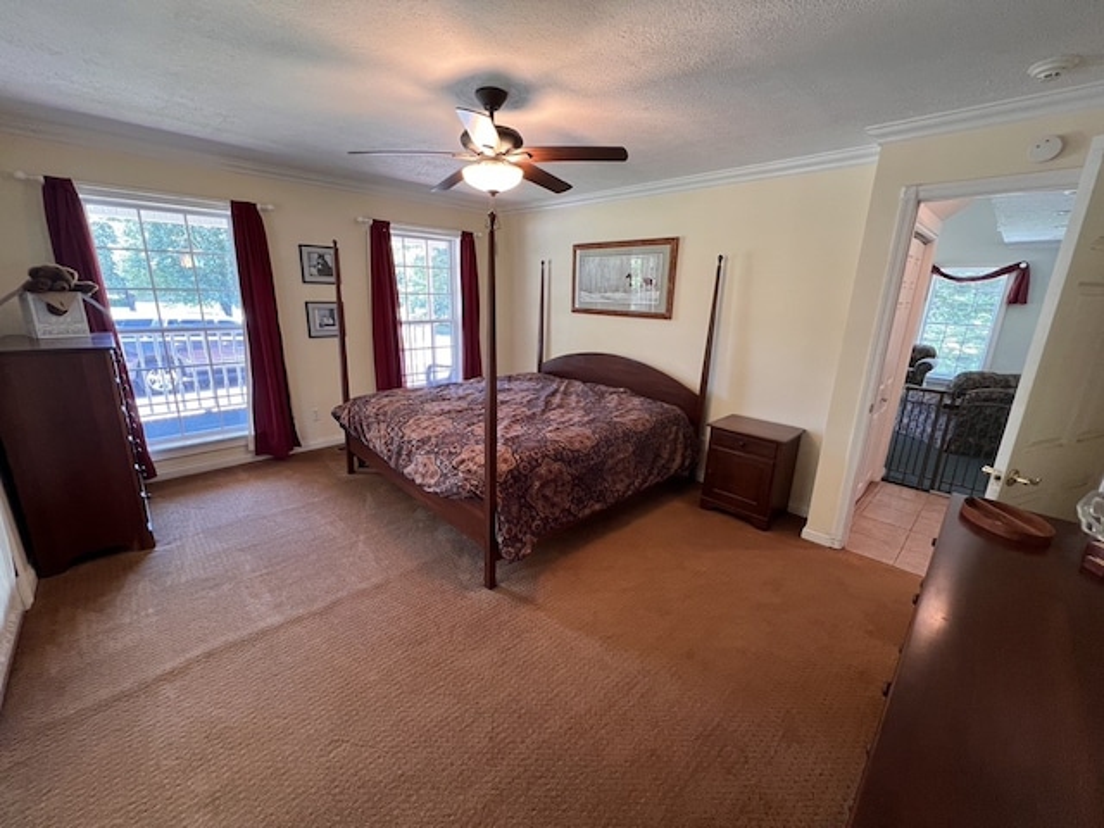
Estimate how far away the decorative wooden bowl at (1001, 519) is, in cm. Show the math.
Edges: (960, 506), (1053, 538)
True size: about 30.8 cm
Apparent size = sqrt((1053 - 960)^2 + (538 - 506)^2) = 98 px
Focal length: about 460 px
Distance = focal length * true size / apparent size = 460 * 30.8 / 98 = 144.6 cm
